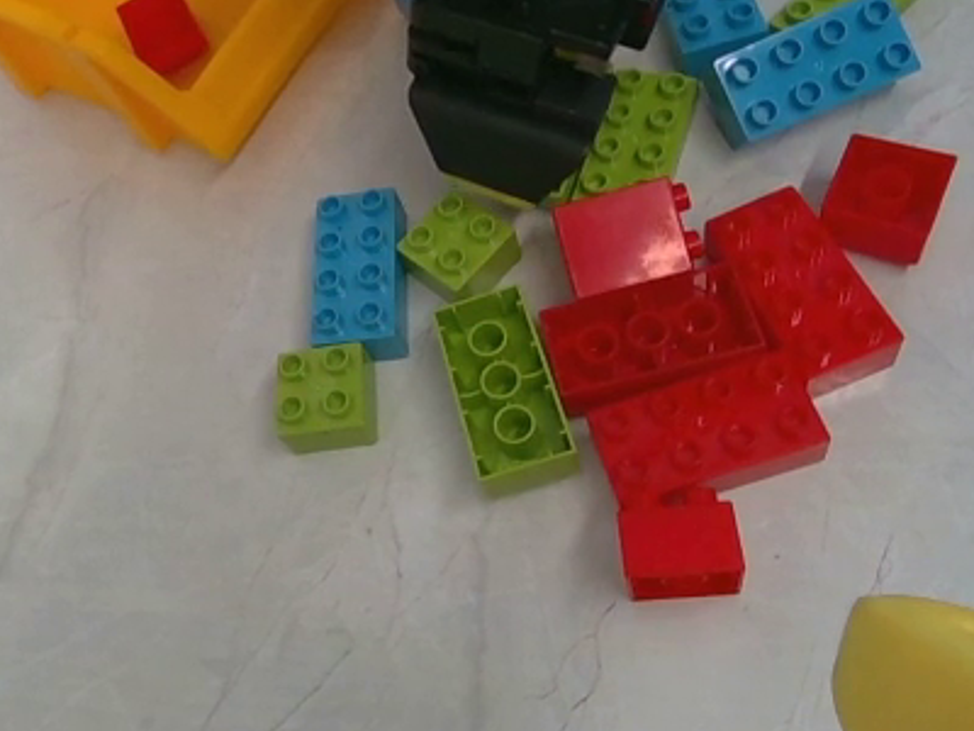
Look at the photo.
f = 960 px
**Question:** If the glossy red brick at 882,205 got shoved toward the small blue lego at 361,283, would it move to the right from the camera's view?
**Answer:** no

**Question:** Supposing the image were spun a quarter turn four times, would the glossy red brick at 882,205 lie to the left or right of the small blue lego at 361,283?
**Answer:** right

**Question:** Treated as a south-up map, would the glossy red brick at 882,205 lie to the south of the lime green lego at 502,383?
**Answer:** yes

